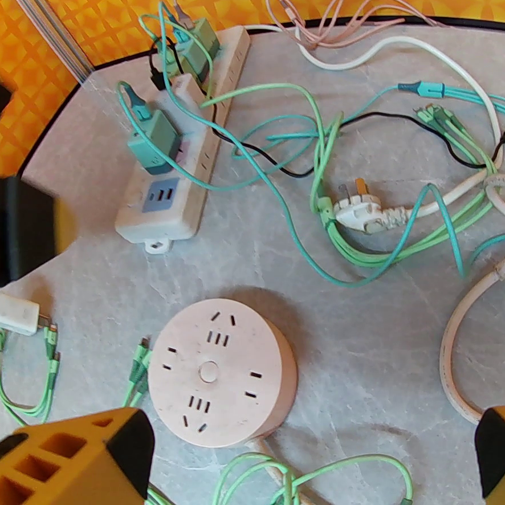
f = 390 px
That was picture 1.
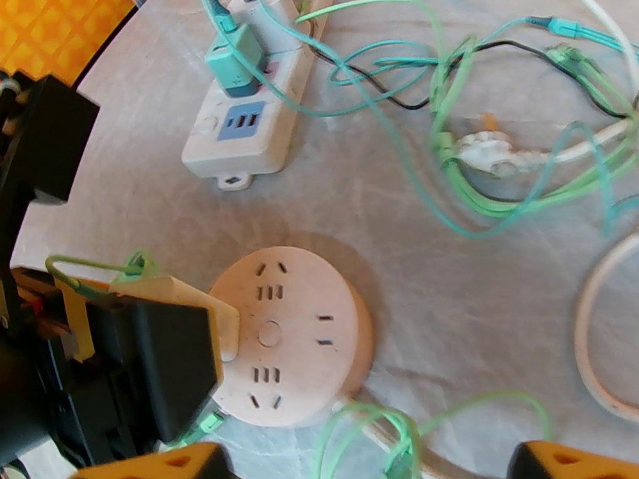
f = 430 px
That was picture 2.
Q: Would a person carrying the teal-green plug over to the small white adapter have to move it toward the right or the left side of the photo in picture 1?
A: left
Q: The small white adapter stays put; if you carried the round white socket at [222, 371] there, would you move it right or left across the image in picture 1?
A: left
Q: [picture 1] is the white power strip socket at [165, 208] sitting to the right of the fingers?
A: Nope
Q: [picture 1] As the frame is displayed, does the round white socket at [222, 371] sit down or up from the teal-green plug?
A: down
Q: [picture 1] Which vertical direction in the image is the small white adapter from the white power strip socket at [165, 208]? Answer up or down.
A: down
